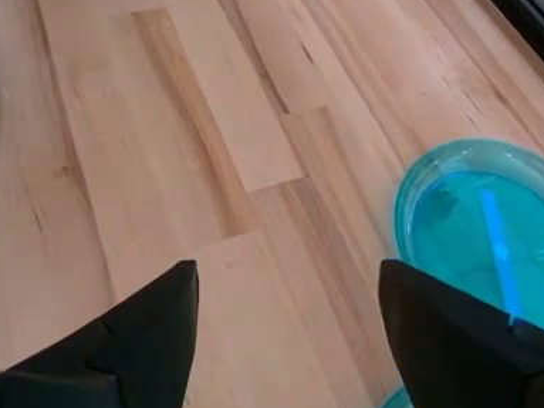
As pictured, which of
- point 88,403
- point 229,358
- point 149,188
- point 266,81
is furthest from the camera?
point 266,81

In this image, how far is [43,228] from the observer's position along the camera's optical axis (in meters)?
0.259

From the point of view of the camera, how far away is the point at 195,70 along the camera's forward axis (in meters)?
0.334

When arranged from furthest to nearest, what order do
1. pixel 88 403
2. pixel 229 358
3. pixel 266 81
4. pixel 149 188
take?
pixel 266 81, pixel 149 188, pixel 229 358, pixel 88 403

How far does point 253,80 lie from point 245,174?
8.2cm

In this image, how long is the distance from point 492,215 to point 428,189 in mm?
46

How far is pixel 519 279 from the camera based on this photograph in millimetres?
299

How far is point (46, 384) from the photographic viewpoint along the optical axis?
0.131 ft

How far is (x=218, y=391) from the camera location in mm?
236

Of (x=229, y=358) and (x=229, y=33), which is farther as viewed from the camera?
(x=229, y=33)

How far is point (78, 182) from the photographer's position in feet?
0.908

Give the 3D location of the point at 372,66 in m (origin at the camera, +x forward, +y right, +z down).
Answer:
(0.368, 0.080, -0.110)

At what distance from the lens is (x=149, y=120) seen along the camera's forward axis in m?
0.307

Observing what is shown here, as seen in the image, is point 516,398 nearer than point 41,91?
Yes

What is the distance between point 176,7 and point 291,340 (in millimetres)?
270

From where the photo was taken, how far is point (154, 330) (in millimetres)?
70

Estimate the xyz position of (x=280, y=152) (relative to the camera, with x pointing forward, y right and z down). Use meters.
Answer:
(0.313, 0.005, -0.035)

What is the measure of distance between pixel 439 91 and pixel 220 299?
240 millimetres

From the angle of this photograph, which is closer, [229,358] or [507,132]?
[229,358]

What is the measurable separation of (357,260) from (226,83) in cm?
15.7

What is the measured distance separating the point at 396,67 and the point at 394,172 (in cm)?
10.2

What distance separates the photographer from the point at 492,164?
13.10 inches

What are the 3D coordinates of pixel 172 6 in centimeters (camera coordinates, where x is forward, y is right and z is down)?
(36.2, -8.0, -15.8)
